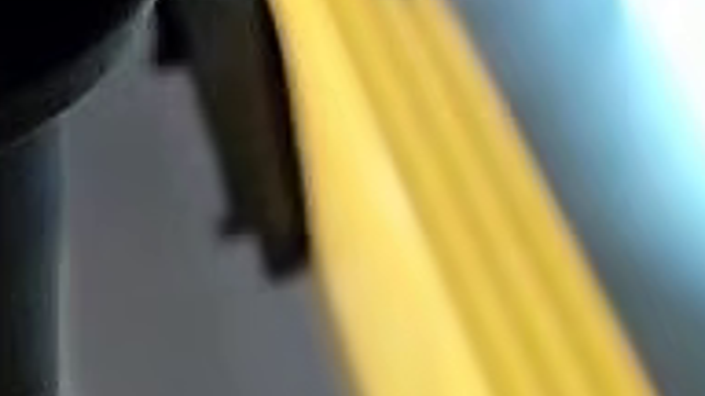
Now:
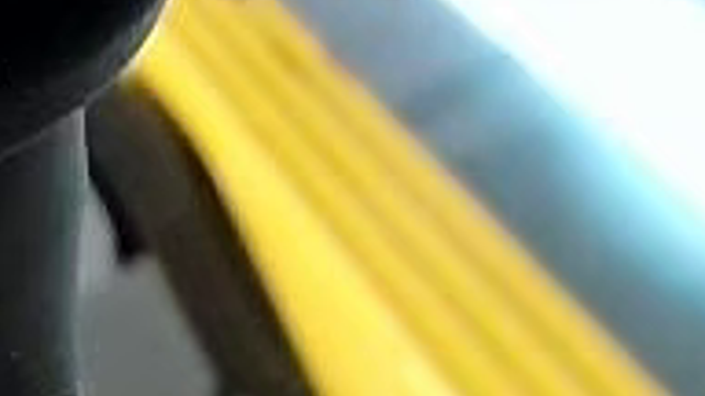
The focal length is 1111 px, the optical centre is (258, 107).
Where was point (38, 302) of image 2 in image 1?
on the gripper
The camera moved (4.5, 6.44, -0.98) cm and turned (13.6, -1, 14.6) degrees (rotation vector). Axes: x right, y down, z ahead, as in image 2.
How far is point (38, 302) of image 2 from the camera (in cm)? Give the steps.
Same point in image 1: it moves with the camera, so can't triangulate
Depth: about 7.2 cm
